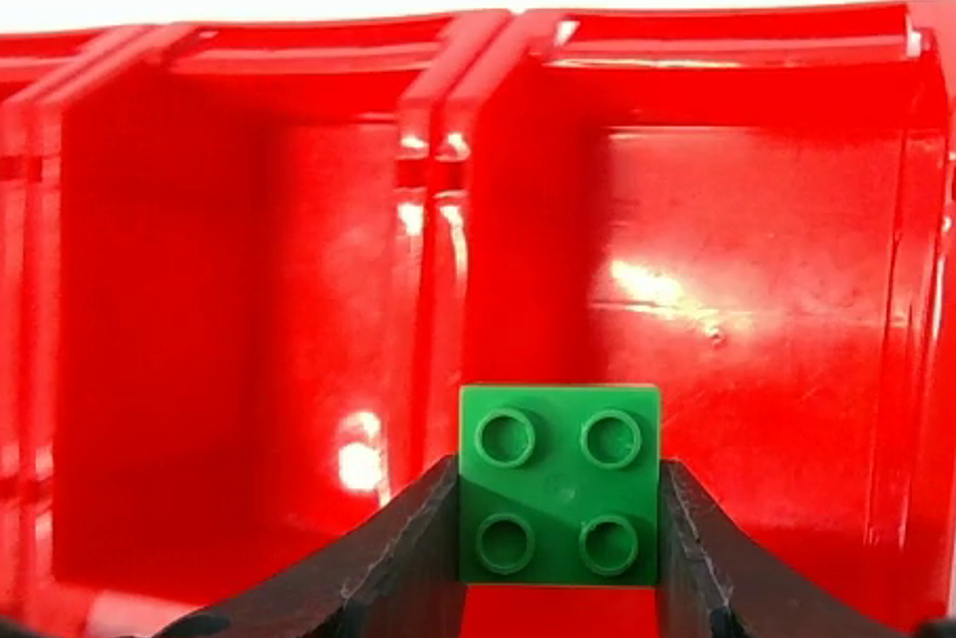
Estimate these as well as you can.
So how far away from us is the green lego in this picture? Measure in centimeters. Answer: 13.6
